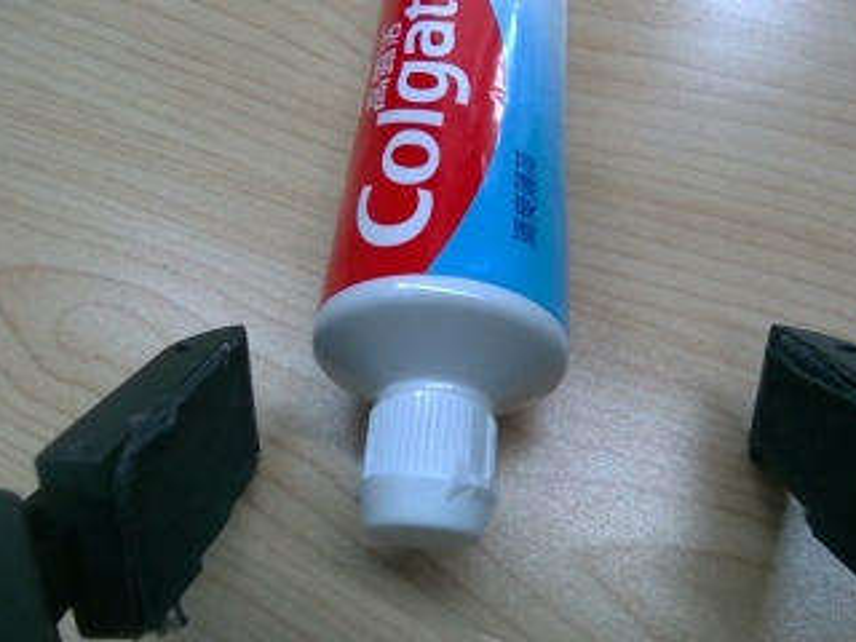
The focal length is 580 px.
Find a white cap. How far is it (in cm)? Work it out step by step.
Position in the image: (429, 442)
Opposite edges: (425, 547), (432, 389)
Size in pixels = √((432 − 425)² + (547 − 389)²) = 158 px
Physical size ≈ 2.0 cm
Distance from the camera = focal length × physical size / size in pixels = 580 × 2.0 / 158 = 7.3 cm
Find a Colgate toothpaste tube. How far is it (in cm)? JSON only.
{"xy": [442, 314], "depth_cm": 7.3}
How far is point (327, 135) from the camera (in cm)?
13.6
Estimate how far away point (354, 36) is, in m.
0.153
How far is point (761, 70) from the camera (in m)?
0.145
